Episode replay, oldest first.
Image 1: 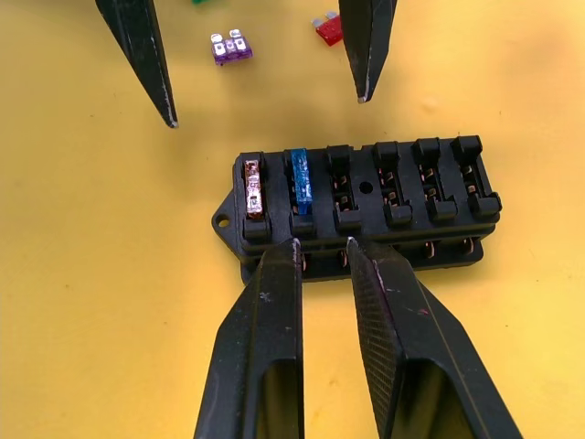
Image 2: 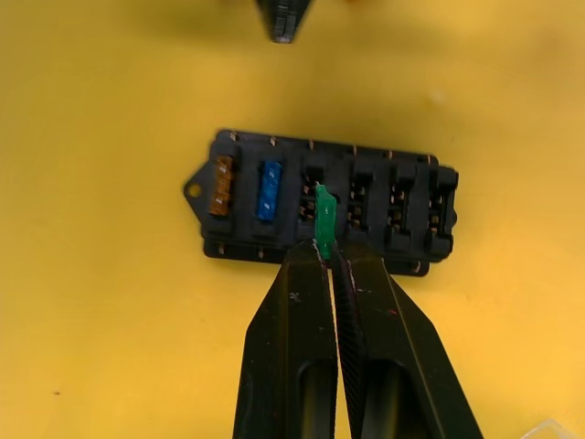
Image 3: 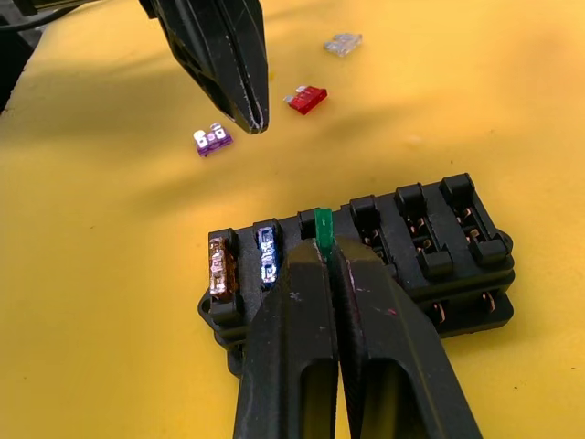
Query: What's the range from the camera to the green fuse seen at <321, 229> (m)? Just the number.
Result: 0.102
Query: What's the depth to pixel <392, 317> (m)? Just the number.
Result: 0.065
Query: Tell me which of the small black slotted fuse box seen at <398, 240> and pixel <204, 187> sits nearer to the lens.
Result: small black slotted fuse box seen at <398, 240>
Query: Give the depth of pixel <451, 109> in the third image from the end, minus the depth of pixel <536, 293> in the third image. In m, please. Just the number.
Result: 0.051
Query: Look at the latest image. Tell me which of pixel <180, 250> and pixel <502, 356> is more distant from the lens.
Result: pixel <180, 250>
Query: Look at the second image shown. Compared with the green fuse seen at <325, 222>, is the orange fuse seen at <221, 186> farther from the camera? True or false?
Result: True
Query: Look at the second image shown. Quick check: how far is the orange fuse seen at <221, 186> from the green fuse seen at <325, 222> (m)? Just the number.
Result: 0.044
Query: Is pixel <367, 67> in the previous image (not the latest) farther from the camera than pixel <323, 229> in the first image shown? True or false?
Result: True
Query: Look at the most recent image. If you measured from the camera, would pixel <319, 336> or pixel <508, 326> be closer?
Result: pixel <319, 336>
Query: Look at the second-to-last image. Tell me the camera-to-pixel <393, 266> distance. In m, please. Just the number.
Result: 0.147
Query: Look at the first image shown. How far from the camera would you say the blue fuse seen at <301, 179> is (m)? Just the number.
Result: 0.125
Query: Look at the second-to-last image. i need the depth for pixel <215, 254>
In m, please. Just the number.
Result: 0.142
